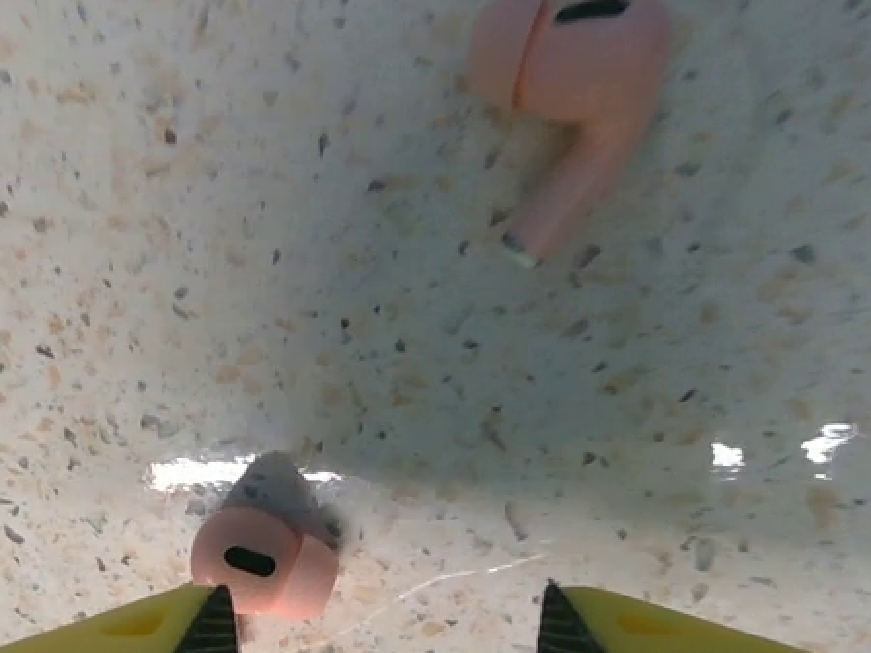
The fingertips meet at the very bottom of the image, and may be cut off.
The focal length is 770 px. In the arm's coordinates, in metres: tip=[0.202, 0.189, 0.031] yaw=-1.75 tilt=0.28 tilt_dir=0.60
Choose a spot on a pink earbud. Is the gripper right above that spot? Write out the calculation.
Pink earbud: at (264, 554)
Going straight down, the gripper lands at: (416, 532)
Offset right in the picture ~ -0.021 m
Offset up in the picture ~ -0.002 m
Picture right, in the arm's axes = (cos(yaw), sin(yaw)) = (cos(-1.75), sin(-1.75)) = (-0.178, -0.984)
Picture up, in the arm's axes = (-sin(yaw), cos(yaw)) = (0.984, -0.178)
Move = offset right * picture right + offset up * picture up = -0.021 * (-0.178, -0.984) + (-0.002) * (0.984, -0.178) = (0.002, 0.021) m
New position = tip + move = (0.202, 0.189) + (0.002, 0.021) = (0.204, 0.210) m
Distance to move = sqrt(0.002**2 + 0.021**2) = 0.021 m
Lined up (within 0.02 m)? 0.021 >= 0.02, so no
